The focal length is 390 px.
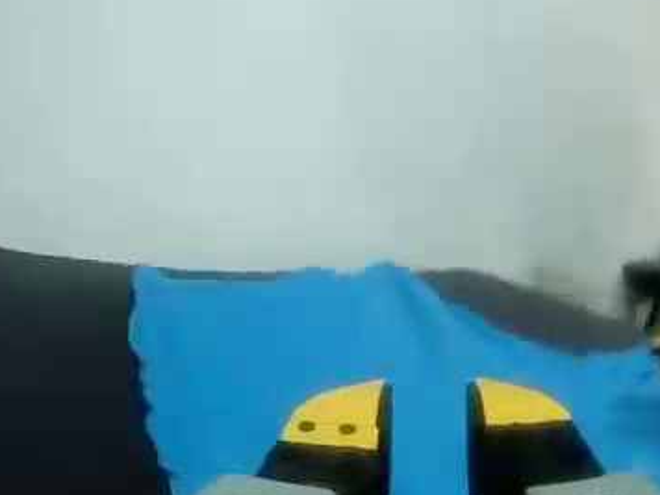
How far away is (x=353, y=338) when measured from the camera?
0.41m

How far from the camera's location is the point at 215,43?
0.55m

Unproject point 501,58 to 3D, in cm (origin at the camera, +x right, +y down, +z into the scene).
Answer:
(35.1, -40.5, 70.8)

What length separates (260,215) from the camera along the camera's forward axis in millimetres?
642

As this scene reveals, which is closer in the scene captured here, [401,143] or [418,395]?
[418,395]

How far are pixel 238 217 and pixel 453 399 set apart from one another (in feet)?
1.46

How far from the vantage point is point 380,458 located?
7.8cm

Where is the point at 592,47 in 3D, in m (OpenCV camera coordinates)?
(0.683, -0.544, 0.782)

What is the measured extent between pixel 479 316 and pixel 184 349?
1.275ft

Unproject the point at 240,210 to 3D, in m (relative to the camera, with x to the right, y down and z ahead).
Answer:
(-0.148, -0.057, 0.627)

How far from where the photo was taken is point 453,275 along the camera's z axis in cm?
75.0

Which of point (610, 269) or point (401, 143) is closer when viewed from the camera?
point (401, 143)

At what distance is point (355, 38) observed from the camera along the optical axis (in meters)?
0.61

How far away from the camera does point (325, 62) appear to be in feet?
2.00

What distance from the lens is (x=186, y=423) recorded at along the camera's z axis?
23.9 centimetres

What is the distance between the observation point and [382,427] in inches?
3.59

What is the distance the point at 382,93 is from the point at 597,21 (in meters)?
0.73

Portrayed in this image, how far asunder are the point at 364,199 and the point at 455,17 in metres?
0.41

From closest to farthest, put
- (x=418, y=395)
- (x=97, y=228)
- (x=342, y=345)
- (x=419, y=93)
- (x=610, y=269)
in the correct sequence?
1. (x=418, y=395)
2. (x=342, y=345)
3. (x=97, y=228)
4. (x=419, y=93)
5. (x=610, y=269)

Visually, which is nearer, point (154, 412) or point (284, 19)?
point (154, 412)

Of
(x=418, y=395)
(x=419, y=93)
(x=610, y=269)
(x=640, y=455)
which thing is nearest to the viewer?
(x=640, y=455)

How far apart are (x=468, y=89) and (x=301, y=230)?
42.9 centimetres

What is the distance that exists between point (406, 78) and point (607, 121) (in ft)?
2.17
